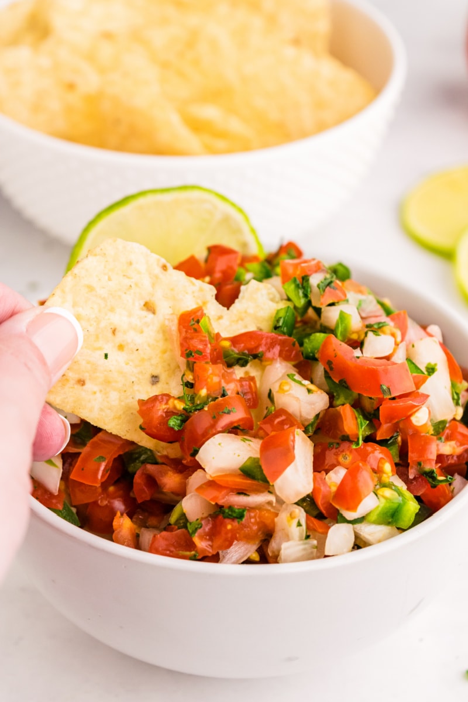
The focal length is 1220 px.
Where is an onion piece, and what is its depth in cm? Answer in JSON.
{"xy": [227, 453], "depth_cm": 25.1}
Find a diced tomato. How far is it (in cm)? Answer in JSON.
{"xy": [364, 371], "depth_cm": 26.4}
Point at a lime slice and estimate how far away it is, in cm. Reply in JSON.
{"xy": [172, 224], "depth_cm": 32.6}
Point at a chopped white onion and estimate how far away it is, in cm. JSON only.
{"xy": [298, 471], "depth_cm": 24.9}
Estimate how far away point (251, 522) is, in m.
0.250
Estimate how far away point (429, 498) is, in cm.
26.6
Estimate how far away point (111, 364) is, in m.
0.271
